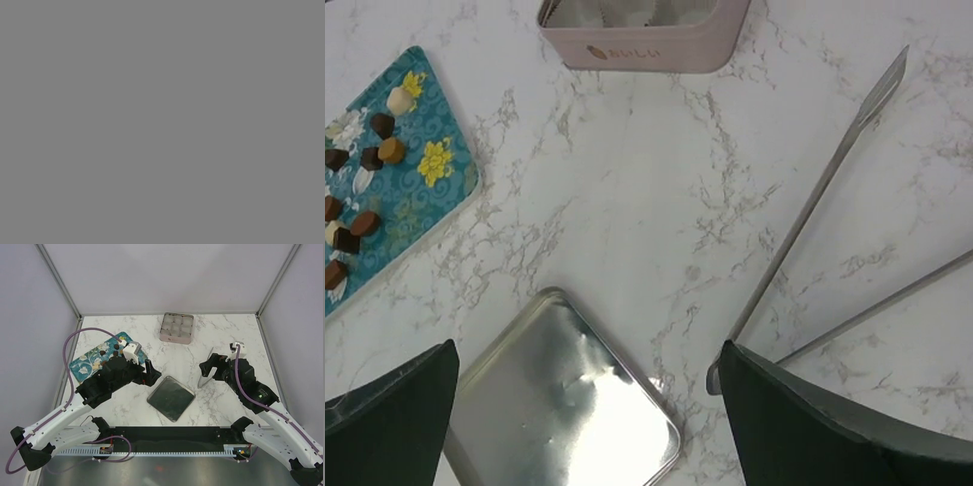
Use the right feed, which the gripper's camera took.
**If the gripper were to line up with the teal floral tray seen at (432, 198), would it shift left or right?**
left

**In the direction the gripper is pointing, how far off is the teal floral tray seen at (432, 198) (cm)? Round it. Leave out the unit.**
34

